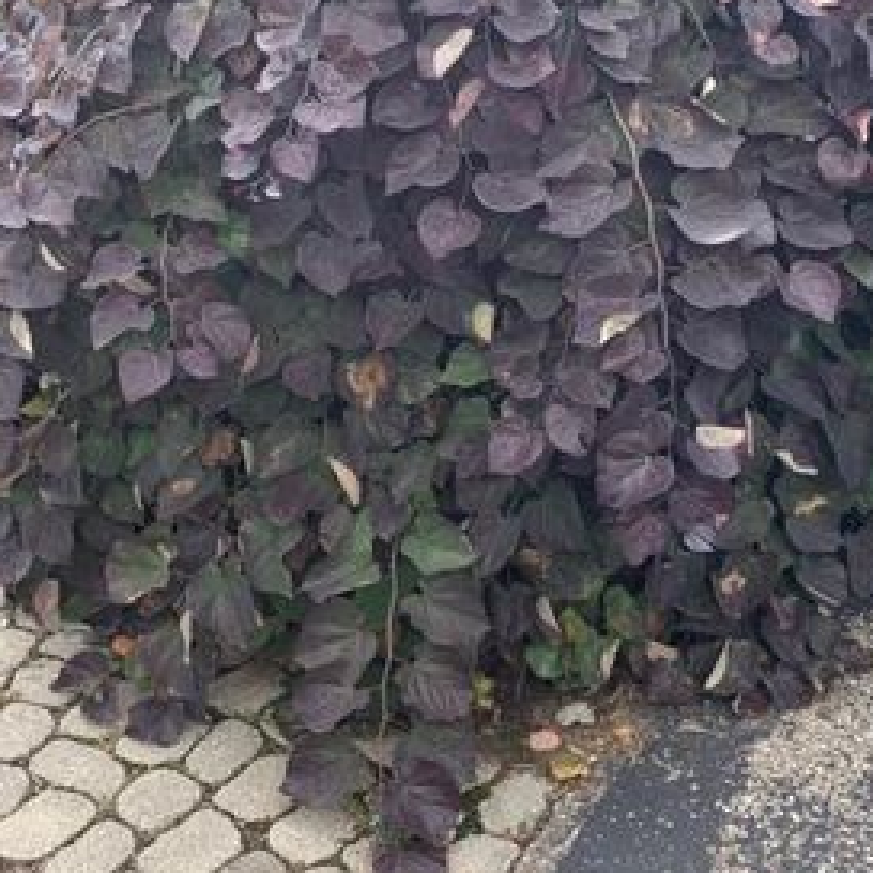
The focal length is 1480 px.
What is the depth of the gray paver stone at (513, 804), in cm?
192.1
